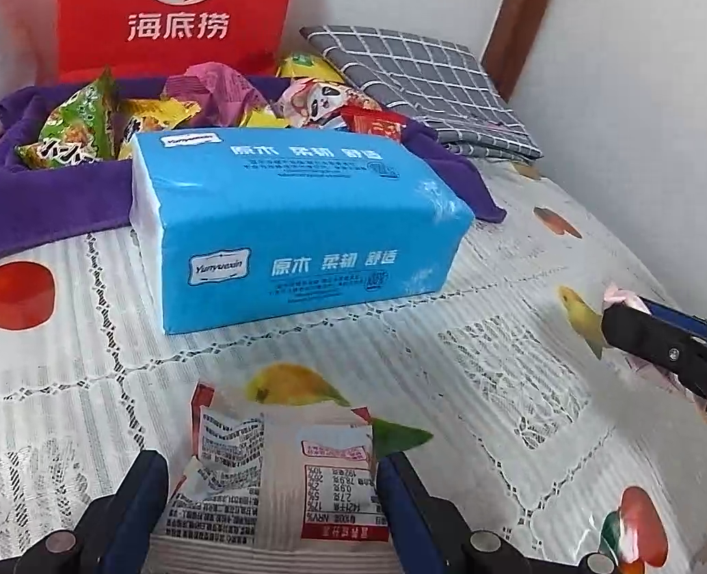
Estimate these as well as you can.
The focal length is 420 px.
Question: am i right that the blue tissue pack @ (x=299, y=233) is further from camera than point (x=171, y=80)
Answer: no

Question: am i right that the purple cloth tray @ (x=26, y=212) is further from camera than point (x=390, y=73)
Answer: no

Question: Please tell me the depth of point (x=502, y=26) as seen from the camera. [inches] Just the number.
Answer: 25.1

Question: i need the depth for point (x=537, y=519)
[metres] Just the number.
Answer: 0.145

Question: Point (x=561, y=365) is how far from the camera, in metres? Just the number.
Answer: 0.227

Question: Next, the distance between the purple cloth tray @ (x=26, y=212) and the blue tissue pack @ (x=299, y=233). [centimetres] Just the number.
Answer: 14.3

